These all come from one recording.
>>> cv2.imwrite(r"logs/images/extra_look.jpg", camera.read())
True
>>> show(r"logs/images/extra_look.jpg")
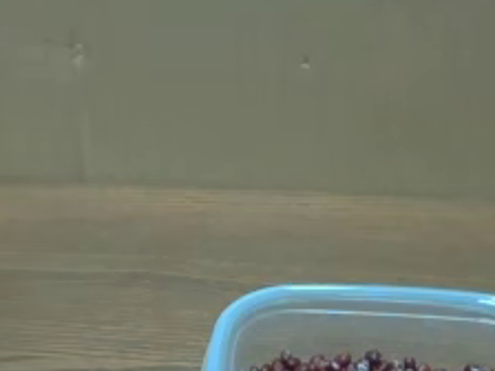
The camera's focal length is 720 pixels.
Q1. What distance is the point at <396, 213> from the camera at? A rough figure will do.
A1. About 60 centimeters

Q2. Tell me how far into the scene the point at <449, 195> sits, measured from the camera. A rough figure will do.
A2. About 63 centimeters

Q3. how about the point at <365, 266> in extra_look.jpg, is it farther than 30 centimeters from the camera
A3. Yes

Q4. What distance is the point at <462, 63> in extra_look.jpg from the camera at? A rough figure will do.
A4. About 59 centimeters

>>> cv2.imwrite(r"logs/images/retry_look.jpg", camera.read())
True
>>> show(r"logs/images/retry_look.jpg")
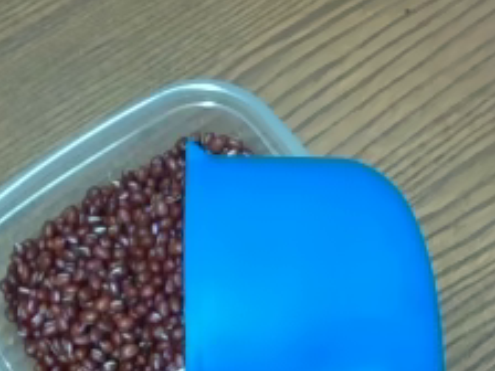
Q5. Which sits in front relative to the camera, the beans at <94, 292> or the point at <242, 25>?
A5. The beans at <94, 292>

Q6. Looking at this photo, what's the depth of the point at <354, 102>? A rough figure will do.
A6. About 39 centimeters

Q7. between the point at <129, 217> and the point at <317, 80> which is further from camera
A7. The point at <317, 80>

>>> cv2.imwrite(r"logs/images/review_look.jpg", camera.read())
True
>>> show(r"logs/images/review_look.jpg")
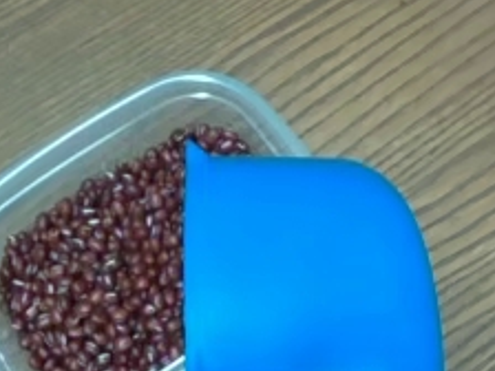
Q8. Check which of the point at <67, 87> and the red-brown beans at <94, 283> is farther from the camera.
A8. The point at <67, 87>

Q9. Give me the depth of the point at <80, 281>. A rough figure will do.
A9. About 31 centimeters

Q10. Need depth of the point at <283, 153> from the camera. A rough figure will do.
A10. About 31 centimeters

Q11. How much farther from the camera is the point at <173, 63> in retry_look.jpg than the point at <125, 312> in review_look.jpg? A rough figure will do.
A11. 10 centimeters

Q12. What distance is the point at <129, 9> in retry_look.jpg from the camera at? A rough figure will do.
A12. About 41 centimeters

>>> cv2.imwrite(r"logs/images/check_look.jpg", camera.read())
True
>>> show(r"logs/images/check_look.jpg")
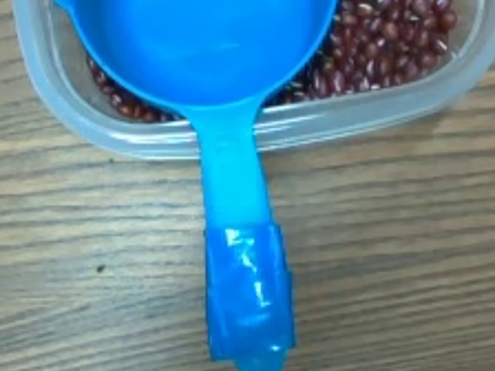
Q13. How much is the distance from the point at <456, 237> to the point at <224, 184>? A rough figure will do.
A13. About 12 centimeters

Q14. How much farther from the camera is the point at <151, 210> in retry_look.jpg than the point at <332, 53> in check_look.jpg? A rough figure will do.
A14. 6 centimeters

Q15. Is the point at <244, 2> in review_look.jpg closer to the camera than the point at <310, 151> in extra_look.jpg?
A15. Yes

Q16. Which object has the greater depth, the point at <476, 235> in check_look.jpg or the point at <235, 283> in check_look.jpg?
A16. The point at <476, 235> in check_look.jpg

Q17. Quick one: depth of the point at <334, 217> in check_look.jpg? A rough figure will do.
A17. About 30 centimeters

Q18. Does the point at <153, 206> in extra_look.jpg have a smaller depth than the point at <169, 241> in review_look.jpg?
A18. No

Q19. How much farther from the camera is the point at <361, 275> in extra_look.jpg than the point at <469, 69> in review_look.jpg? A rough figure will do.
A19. 11 centimeters

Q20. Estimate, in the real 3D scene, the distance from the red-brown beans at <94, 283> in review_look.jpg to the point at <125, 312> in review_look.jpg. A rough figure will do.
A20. About 2 centimeters

